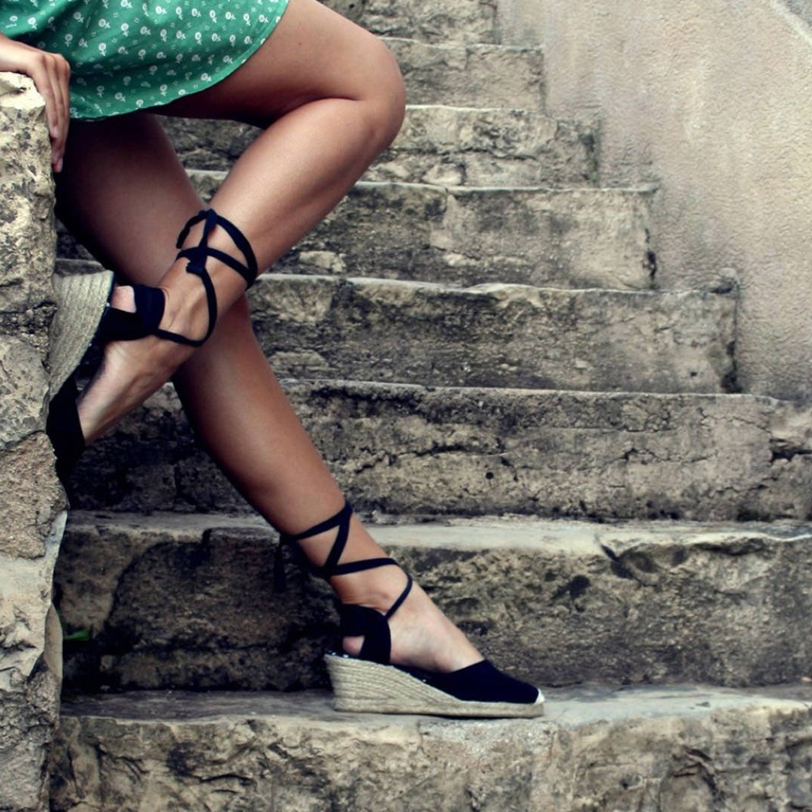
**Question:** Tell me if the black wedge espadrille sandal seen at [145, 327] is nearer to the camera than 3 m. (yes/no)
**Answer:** yes

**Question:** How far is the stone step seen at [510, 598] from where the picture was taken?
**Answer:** roughly 2.55 m

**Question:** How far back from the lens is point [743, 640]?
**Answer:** roughly 2.61 m

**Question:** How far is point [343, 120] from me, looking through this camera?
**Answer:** roughly 2.32 m

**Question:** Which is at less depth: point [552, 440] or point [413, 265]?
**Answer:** point [552, 440]

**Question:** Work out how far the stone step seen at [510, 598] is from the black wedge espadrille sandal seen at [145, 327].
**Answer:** roughly 0.64 m

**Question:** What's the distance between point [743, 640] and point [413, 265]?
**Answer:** roughly 0.97 m

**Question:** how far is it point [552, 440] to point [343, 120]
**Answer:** roughly 0.67 m

